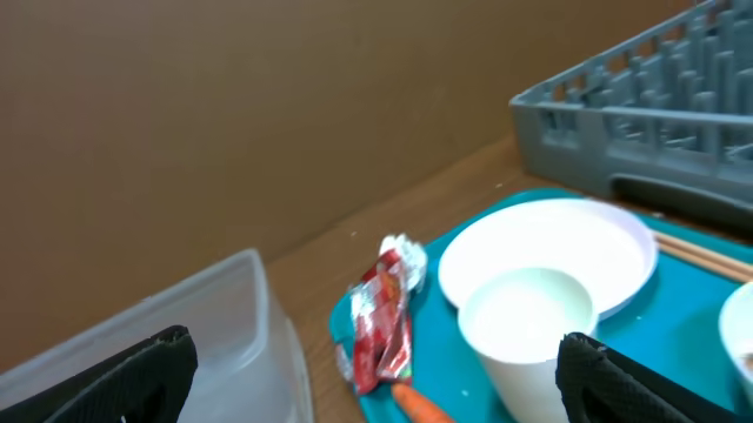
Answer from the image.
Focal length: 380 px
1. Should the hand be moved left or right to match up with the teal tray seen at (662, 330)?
I'm going with right.
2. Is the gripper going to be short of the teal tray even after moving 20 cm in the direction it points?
No
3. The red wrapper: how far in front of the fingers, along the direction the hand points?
It's 21.1 cm.
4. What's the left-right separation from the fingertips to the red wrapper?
From here, 0.3 cm right.
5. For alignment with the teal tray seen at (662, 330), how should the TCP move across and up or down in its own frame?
Go 20.4 cm right and 12.2 cm down.
